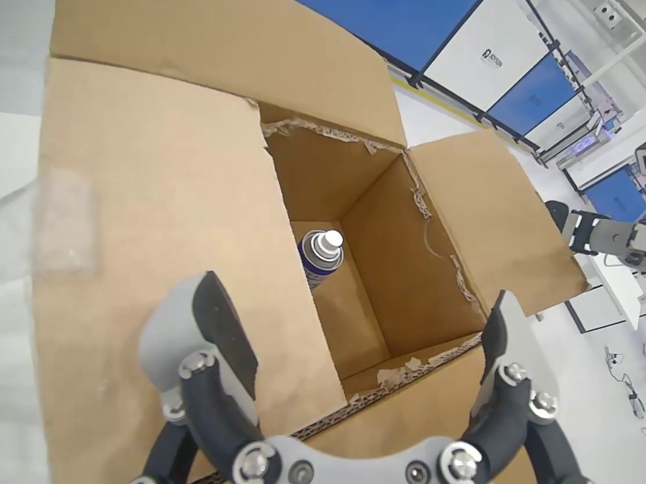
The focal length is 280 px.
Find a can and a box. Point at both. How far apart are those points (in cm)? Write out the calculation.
Can: at (318, 258), depth: about 26.3 cm
Box: at (154, 203), depth: about 13.7 cm
Offset in the image plane: about 6.8 cm
Depth offset = 26.3 - 13.7 = 12.6 cm
Total distance = sqrt(offset in the image plane^2 + depth offset^2) = sqrt(6.8^2 + 12.6^2) = 14.3 cm
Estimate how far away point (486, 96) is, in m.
3.132
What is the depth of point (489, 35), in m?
2.415
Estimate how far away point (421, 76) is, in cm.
262.1
